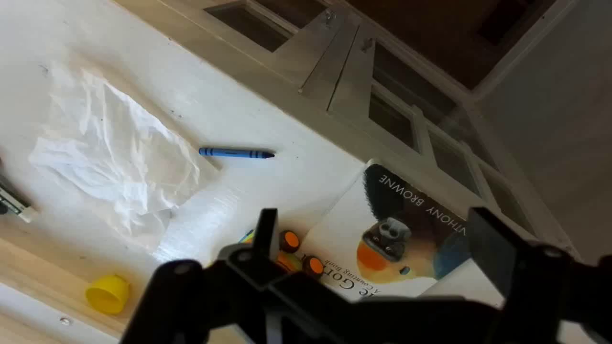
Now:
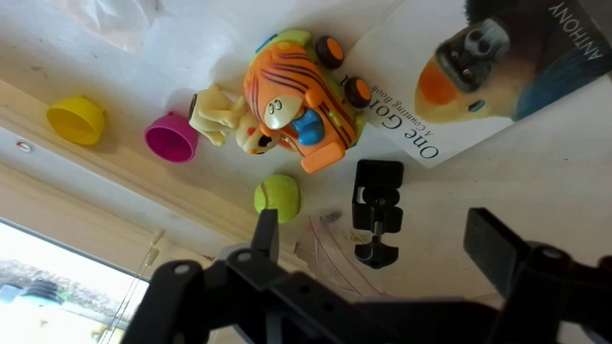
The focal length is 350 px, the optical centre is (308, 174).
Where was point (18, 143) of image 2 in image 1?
[61, 319]
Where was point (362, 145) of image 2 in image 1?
hidden
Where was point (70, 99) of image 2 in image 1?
[104, 279]
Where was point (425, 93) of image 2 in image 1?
[364, 263]
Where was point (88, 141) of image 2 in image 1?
[115, 310]
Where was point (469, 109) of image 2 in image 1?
[400, 272]
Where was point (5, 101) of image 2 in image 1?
[56, 284]
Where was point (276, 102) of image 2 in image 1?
hidden
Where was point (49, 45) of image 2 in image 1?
[94, 242]
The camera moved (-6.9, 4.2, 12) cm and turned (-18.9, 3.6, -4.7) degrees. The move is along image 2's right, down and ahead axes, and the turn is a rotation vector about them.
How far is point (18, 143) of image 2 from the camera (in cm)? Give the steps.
Same point in image 1: (61, 319)
Lens distortion: small
Corrected for the turn = (61, 319) rotated by (18.9, -3.6, 4.7) degrees = (39, 179)
Parallax in y = 179 - 143 = 36 px
Pixels from centre = 179 - 174 = 5 px
Depth = (focal length * move down - pixels from centre * move ahead) / parallax = (350 * 4.2 - 5 * 12) / 36 = (1470 - 60) / 36 = 1410 / 36 = 39.2 cm
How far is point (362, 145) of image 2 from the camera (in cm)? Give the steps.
Same point in image 1: hidden, so can't triangulate
Depth by eye ≈ 39.7 cm
